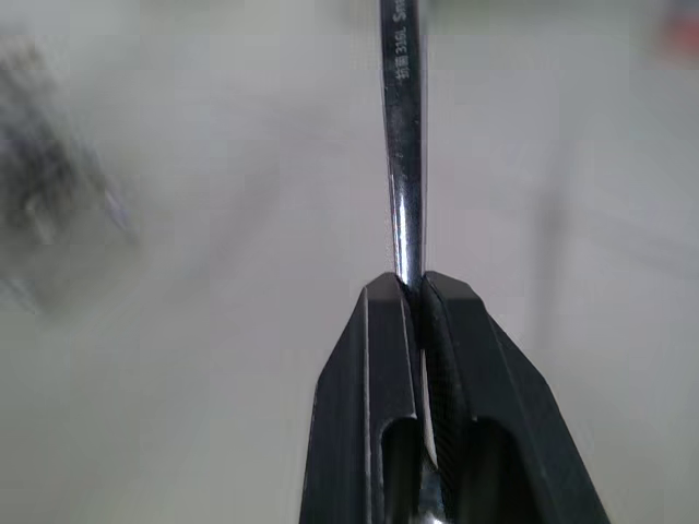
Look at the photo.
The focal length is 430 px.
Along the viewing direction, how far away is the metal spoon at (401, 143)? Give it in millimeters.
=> Its depth is about 92 millimeters.
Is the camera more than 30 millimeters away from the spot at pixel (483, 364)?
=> Yes
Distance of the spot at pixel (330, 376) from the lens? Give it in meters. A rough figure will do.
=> It's 0.07 meters away.
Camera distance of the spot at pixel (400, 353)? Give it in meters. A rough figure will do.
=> Maybe 0.07 meters.
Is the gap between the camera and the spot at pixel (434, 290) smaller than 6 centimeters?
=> No
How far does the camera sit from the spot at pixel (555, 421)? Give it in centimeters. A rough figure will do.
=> Roughly 6 centimeters.
